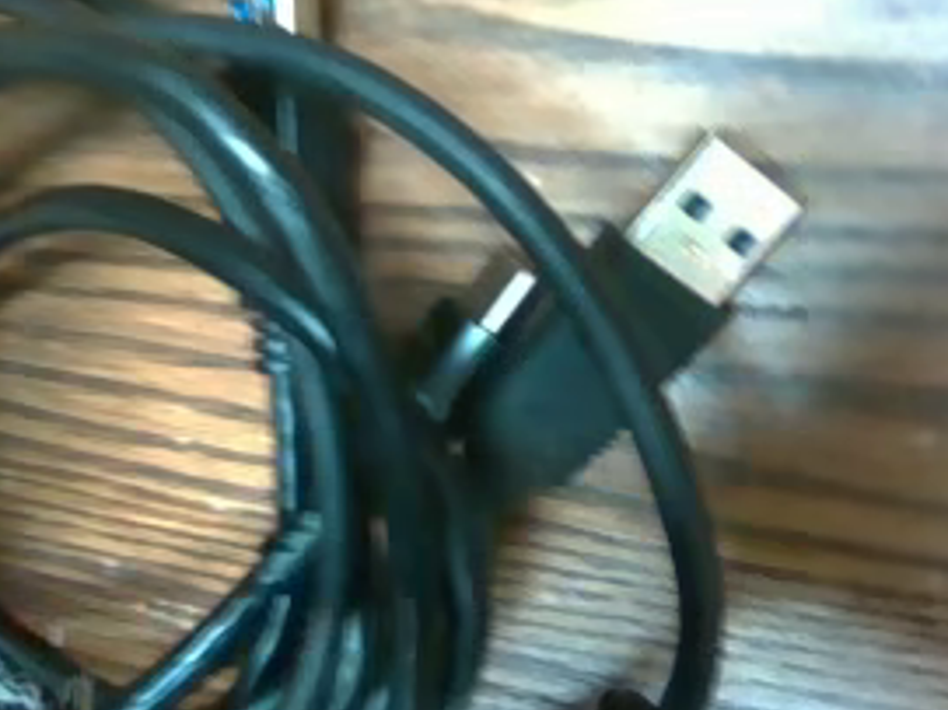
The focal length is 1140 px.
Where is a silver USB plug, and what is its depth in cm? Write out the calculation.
Location: (715, 222)
Edge pixels: (673, 270), (758, 168)
Span in the image = sqrt((758 - 673)**2 + (270 - 168)**2) = 133 px
Actual span ~ 1.3 cm
Distance = focal length * actual span / span in the image = 1140 * 1.3 / 133 = 11.1 cm
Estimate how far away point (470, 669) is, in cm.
12.0
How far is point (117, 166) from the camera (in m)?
0.147
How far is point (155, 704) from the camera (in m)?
0.137
